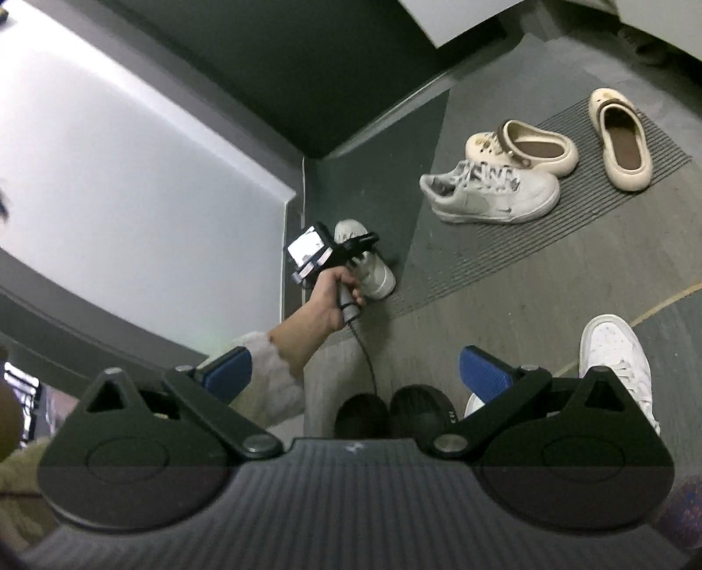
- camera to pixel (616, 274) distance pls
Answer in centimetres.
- Around 39.7 cm.
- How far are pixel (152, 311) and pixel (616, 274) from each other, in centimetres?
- Just about 81.1 cm.
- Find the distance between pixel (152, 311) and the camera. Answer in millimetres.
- About 528 mm.
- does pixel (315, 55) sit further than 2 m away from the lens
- no
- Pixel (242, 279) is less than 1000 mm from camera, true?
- yes
